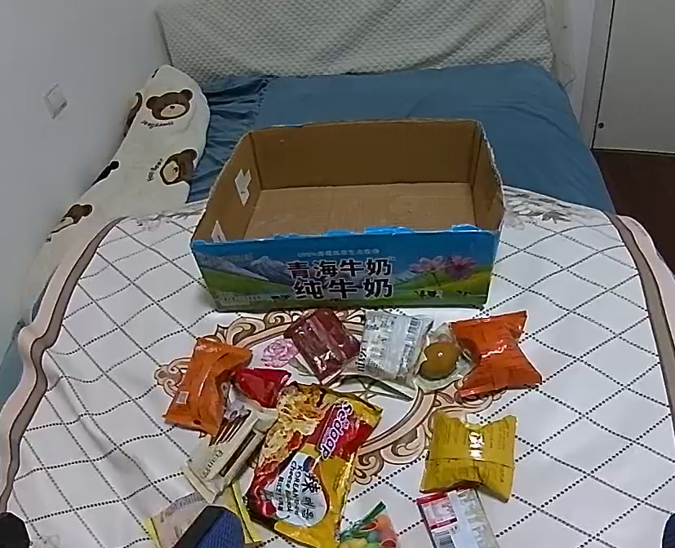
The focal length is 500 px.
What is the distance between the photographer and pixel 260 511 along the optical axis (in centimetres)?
45.8

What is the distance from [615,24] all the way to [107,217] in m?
1.995

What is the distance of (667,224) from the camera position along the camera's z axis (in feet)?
5.544

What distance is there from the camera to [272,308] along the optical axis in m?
0.587

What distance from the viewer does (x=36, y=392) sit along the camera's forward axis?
54.5 centimetres

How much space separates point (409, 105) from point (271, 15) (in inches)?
28.89

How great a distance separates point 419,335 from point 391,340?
0.031 meters

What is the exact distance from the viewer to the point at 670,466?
1.251ft

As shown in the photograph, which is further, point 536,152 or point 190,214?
point 536,152

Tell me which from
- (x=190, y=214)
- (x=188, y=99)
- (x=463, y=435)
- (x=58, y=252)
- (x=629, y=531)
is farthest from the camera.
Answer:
(x=188, y=99)

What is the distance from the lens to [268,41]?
1900 millimetres

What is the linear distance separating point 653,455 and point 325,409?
1.092 ft

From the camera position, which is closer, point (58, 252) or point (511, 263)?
point (511, 263)

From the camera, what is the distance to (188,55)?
1.965m

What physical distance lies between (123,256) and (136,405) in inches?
9.44

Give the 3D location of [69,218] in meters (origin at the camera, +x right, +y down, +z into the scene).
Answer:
(-0.815, -0.200, 1.367)

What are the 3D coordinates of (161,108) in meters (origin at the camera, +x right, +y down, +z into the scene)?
(-0.650, -0.607, 1.674)

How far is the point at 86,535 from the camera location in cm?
44.9

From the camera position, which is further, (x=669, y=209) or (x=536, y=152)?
(x=669, y=209)

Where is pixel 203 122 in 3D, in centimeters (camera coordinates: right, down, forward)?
(-50.1, -55.6, 174.2)

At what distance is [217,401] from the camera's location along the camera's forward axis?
51.4 centimetres

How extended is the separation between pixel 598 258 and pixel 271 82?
1664 millimetres

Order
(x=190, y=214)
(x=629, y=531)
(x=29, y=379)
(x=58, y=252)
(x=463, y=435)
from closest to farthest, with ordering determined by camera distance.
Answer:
(x=629, y=531) → (x=463, y=435) → (x=29, y=379) → (x=190, y=214) → (x=58, y=252)
